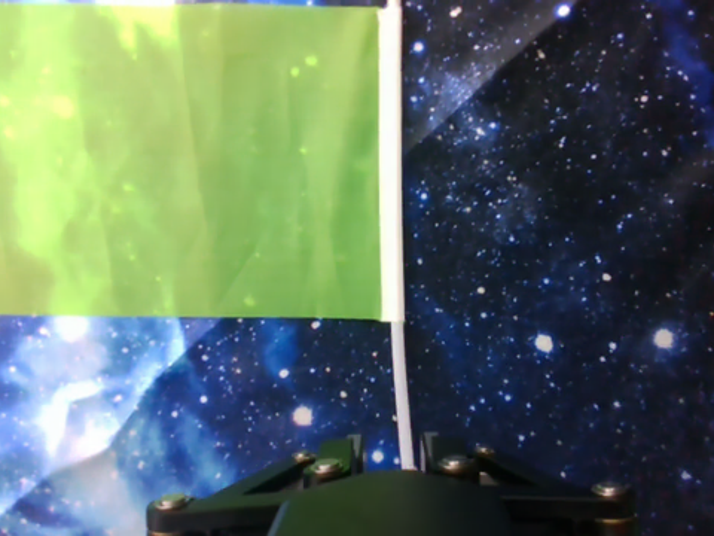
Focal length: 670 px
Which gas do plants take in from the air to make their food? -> Carbon dioxide
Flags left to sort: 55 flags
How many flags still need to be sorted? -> There are 55 flags left to sort.
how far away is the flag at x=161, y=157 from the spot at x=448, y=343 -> Roughly 15.2 cm.
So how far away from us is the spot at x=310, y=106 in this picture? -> Its depth is about 30.1 cm.
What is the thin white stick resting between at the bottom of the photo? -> The lower end of the stick is between the jaws of the black gripper.
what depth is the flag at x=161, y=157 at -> About 30.5 cm from the camera.
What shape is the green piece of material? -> A rectangle
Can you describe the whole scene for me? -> A black gripper at the bottom holds a thin white stick with a plain green flag attached to its left side. Behind it is a surface printed with a starry space pattern in dark blue, black and bright white-blue.
